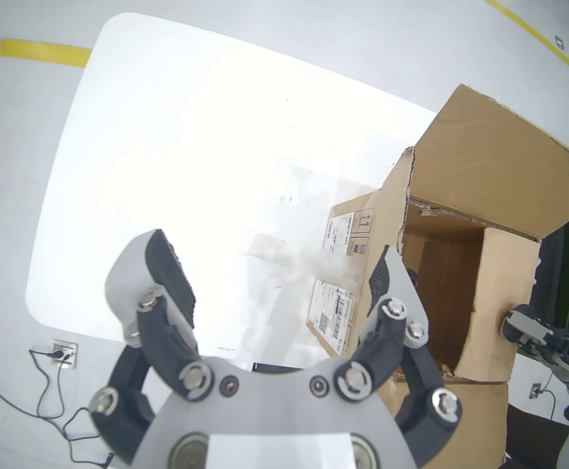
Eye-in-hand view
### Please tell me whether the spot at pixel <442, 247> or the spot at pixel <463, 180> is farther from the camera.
the spot at pixel <442, 247>

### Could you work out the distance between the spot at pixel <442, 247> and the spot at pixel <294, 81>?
46cm

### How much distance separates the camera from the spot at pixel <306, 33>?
41cm

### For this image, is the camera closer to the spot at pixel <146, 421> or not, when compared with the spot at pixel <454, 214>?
yes

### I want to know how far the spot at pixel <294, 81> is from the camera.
41cm

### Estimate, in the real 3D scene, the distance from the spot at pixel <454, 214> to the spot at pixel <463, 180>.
6cm

